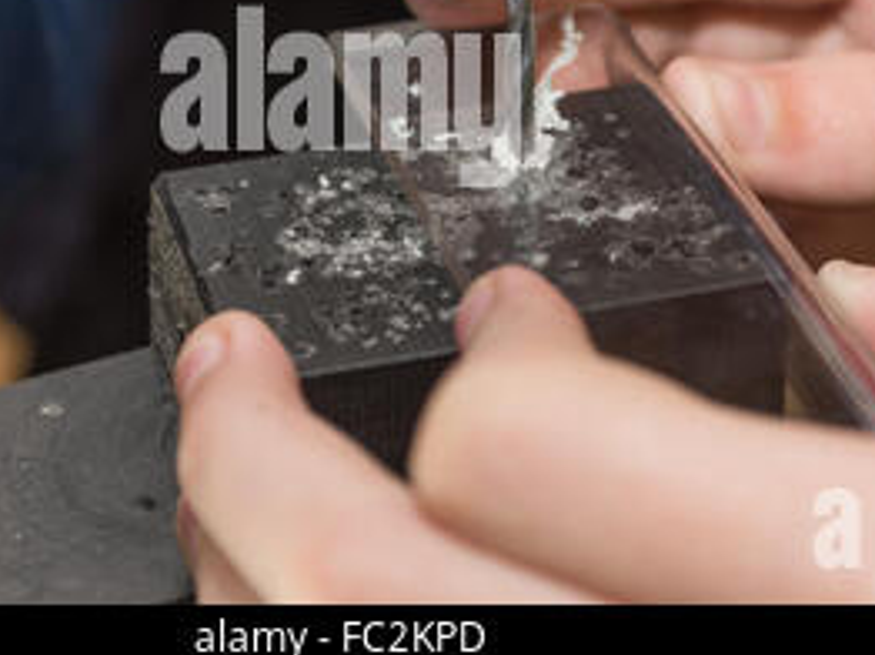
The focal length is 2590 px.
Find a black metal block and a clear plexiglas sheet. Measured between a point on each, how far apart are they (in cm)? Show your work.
Black metal block: pixel (445, 235), depth: about 34.3 cm
Clear plexiglas sheet: pixel (619, 215), depth: about 34.5 cm
Offset across the image: about 2.3 cm
Depth offset = 34.5 - 34.3 = 0.2 cm
Straight-line distance = sqrt(offset across the image^2 + depth offset^2) = sqrt(2.3^2 + 0.2^2) = 2.3 cm
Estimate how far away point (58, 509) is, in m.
0.335
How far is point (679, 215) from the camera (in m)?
0.344
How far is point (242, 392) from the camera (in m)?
0.311
